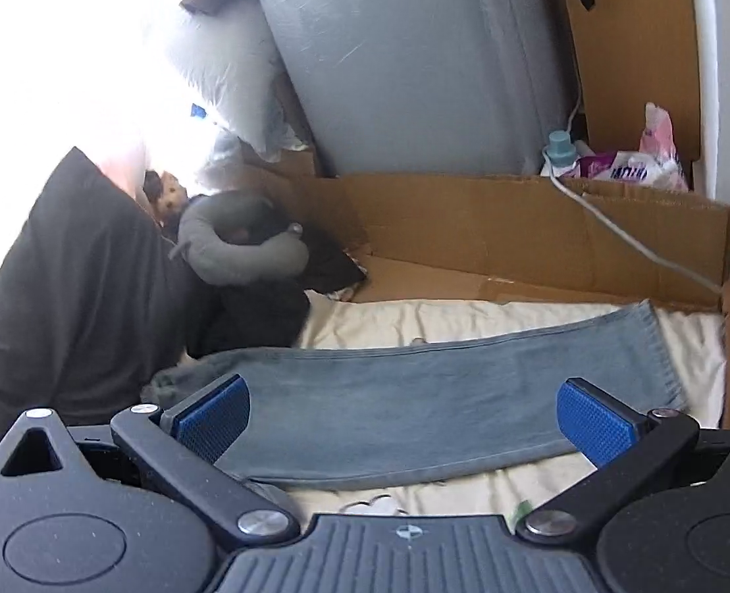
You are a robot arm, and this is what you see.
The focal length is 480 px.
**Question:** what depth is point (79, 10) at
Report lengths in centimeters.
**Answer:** 82.8

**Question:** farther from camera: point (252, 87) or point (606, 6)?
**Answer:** point (252, 87)

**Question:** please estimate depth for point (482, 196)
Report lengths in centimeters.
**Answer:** 81.6

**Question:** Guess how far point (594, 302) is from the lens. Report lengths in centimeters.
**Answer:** 78.5

